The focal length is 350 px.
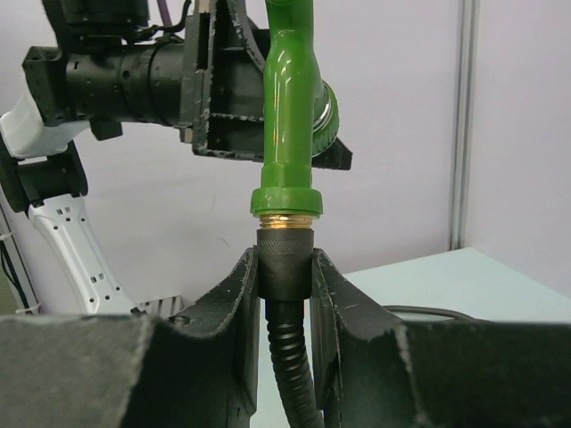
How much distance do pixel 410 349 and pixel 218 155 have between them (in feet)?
0.608

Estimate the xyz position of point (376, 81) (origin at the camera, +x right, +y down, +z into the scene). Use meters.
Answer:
(0.197, -0.303, 0.780)

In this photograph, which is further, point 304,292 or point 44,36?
point 44,36

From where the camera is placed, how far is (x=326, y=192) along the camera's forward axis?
82.8 cm

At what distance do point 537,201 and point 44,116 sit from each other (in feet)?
2.668

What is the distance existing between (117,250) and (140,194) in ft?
0.441

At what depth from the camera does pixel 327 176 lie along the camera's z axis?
0.818 m

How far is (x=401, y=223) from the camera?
0.902 meters

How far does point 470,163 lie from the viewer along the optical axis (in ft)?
2.807

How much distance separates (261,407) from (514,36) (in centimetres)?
81.2

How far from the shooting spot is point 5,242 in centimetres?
66.8

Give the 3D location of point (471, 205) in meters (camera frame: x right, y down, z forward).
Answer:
(0.461, -0.027, 0.878)

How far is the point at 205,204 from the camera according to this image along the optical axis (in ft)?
2.521

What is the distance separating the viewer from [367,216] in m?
0.872

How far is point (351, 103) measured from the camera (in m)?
0.781

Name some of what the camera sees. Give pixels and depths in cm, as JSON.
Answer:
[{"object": "black ribbed hose", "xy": [290, 384], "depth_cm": 13.1}]

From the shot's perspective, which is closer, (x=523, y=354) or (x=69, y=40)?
(x=523, y=354)

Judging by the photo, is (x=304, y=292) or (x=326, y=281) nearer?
(x=326, y=281)
